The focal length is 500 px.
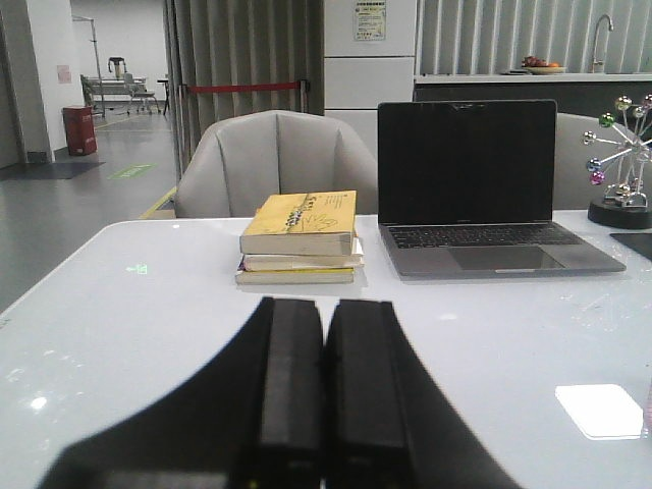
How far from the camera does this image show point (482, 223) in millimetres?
845

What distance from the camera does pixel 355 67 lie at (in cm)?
311.1

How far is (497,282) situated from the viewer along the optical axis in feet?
2.106

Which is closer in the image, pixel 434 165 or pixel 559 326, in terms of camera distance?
pixel 559 326

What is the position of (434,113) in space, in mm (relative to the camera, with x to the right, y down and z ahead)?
(176, -177, 819)

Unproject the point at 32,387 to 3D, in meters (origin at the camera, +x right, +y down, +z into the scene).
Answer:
(-0.261, 0.147, 0.446)

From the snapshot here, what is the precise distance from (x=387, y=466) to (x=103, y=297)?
0.620 meters

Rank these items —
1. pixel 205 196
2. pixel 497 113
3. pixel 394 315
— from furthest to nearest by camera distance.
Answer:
1. pixel 205 196
2. pixel 497 113
3. pixel 394 315

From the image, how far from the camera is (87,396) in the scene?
43.3cm

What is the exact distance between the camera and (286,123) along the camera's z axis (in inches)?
47.13

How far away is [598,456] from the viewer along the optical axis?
36.0 centimetres

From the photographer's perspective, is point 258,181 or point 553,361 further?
point 258,181

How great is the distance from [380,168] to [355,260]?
0.233 meters

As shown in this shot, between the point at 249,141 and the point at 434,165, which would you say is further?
the point at 249,141

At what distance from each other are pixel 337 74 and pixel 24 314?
2786 mm

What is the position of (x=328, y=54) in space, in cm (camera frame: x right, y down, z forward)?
(1.0, -103.4, 309.7)

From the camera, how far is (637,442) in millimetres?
373

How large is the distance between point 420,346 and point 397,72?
9.265 ft

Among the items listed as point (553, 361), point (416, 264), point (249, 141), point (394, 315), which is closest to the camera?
point (394, 315)

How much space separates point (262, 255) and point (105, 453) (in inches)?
22.99

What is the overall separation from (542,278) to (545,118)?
1.022ft

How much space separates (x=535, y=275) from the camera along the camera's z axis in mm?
660

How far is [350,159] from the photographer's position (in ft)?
3.765
